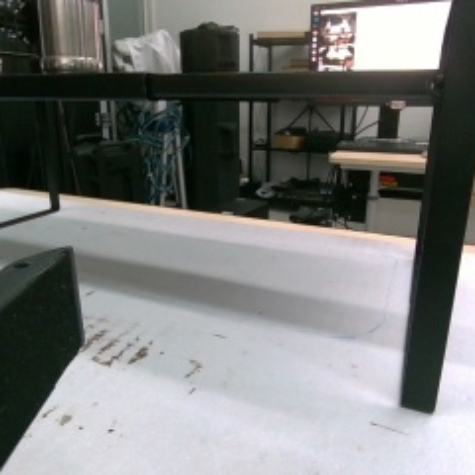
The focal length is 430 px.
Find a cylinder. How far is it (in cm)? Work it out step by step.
Location: (70, 32)
Endpoints: (42, 37), (99, 34)
Size in the image = √((99 - 42)² + (37 - 34)²) = 57 px
Actual size ≈ 3.9 cm
Distance = focal length · actual size / size in the image = 430 · 3.9 / 57 = 29.4 cm
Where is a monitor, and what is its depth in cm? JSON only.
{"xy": [377, 34], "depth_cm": 151.0}
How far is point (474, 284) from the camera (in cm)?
33.4
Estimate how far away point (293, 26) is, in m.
2.988
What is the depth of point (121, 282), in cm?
33.1
